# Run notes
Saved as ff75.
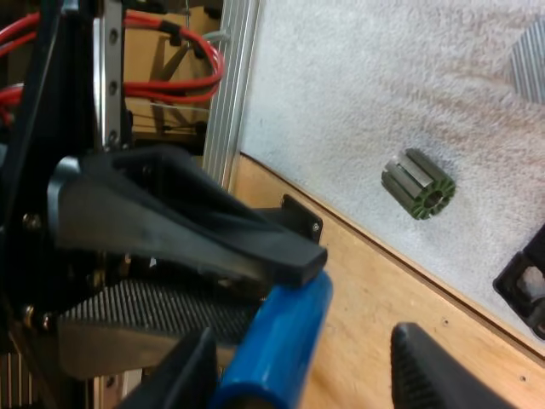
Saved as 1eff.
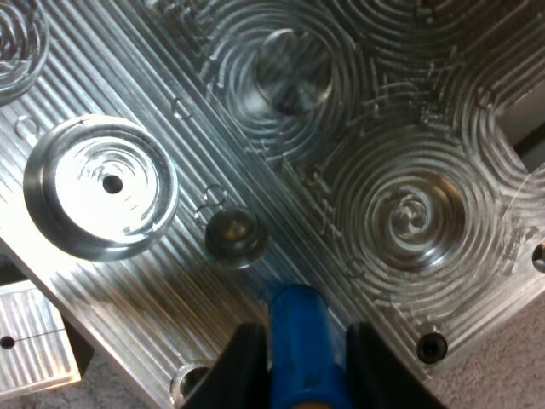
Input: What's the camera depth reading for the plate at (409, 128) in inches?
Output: Approx. 6.0 inches.
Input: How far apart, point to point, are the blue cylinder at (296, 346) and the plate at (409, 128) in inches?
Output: Approx. 3.1 inches.
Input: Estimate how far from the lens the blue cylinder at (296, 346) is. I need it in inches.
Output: Approx. 4.2 inches.
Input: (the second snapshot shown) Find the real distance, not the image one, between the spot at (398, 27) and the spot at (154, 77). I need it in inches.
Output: Approx. 2.7 inches.
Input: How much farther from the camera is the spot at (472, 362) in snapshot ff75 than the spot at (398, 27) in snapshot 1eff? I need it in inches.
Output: 9.2 inches.
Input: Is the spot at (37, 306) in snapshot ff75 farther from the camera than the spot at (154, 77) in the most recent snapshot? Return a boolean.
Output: True
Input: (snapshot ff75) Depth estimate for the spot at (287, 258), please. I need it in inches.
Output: Approx. 5.5 inches.
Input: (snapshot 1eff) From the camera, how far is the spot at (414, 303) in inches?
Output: Approx. 6.4 inches.
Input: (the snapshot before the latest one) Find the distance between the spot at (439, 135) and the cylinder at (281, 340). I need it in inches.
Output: Approx. 12.7 inches.
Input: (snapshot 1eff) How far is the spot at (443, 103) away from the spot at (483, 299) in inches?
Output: Approx. 2.5 inches.
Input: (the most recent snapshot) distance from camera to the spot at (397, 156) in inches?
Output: Approx. 6.1 inches.
